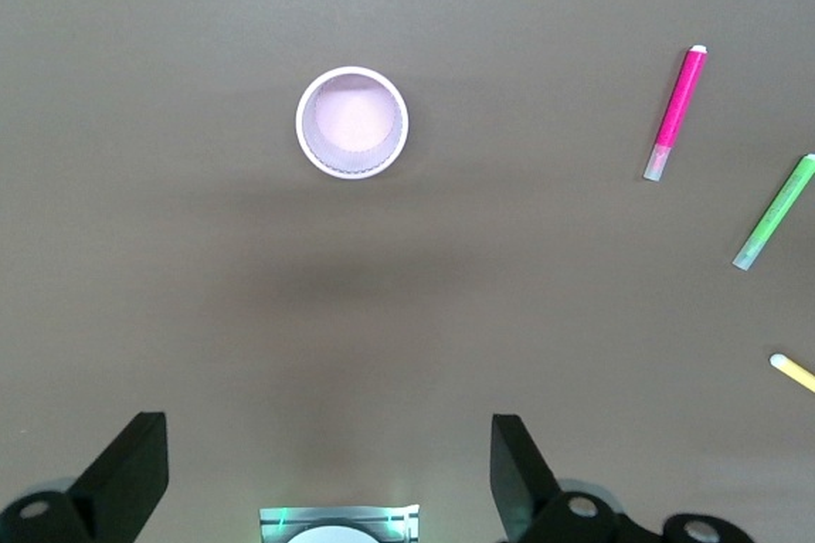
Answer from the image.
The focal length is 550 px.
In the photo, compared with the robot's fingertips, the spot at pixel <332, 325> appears higher.
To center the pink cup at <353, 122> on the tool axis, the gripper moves 2 mm to the left and 122 mm up.
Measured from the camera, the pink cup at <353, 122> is 527 mm away.
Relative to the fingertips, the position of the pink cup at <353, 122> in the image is higher.
